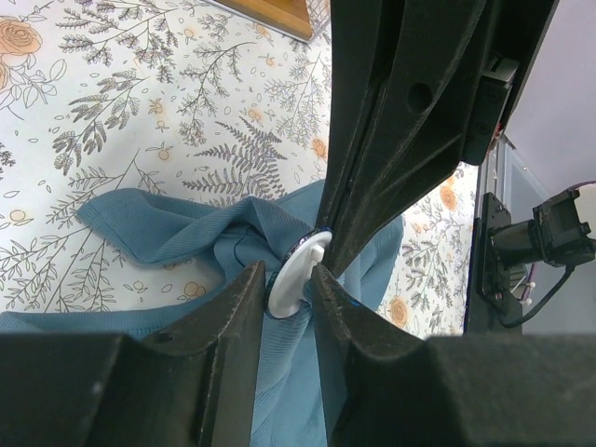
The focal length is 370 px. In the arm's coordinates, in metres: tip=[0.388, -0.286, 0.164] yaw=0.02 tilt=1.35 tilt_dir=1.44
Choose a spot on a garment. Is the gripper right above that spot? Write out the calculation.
Garment: pixel (158, 230)
Where the gripper would land: (287, 271)
Gap right in the image: about -0.026 m
Gap up in the image: about 0.056 m
Image right, in the arm's axes = (cos(yaw), sin(yaw)) = (cos(0.02), sin(0.02)) = (1.000, 0.020)
Image up, in the arm's axes = (-sin(yaw), cos(yaw)) = (-0.020, 1.000)
Move = gap right * image right + gap up * image up = -0.026 * (1.000, 0.020) + 0.056 * (-0.020, 1.000) = (-0.027, 0.055) m
Target = tip + move = (0.388, -0.286) + (-0.027, 0.055) = (0.361, -0.231) m
Length of the move = sqrt((-0.027)^2 + 0.055^2) = 0.061 m
Lined up (within 0.02 m)? 0.061 >= 0.02, so no
